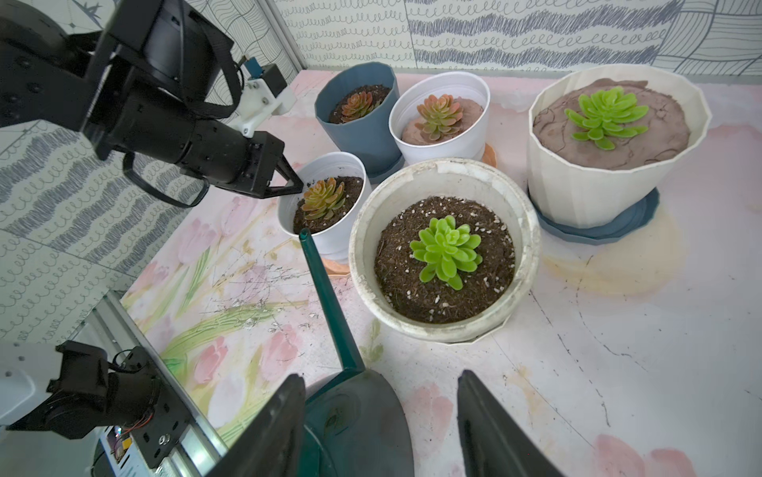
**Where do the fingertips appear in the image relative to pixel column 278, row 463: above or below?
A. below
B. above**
B

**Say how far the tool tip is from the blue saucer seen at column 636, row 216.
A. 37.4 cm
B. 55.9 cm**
A

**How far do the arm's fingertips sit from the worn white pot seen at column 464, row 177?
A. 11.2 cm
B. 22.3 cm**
B

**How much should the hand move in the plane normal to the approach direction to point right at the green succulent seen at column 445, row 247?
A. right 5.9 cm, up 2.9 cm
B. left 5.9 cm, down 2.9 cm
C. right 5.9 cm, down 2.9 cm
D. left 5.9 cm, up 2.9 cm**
C

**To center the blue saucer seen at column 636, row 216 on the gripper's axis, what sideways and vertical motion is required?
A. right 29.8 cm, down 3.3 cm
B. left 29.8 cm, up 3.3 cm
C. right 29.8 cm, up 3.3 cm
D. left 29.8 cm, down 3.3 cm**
A

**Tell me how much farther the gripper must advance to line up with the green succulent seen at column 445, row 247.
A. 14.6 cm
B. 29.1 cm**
A

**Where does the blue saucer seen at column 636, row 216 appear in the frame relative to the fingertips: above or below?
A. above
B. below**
A

